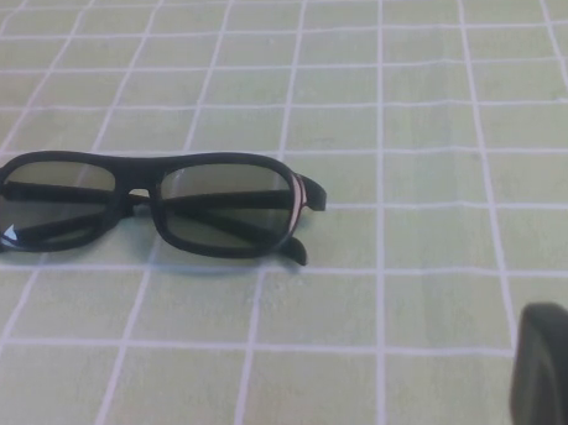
Query: How far back from the lens is pixel (x=194, y=162)? Give it in cm. A rough figure will do.
Result: 33
Query: Depth check: which is nearer the camera, pixel (x=213, y=219) or pixel (x=182, y=110)?
Result: pixel (x=213, y=219)
Query: which one is more distant pixel (x=494, y=404) or pixel (x=447, y=1)
Result: pixel (x=447, y=1)
Query: From pixel (x=447, y=1), how far is pixel (x=12, y=267)? Give it in cm. A rough figure will do.
Result: 30
Query: how far away is pixel (x=12, y=267) from the camera in this shot
Give it in cm. A rough figure will do.
Result: 33
Query: What depth would a depth sensor at the camera report for pixel (x=529, y=242)? Give it in cm. A rough figure will do.
Result: 31
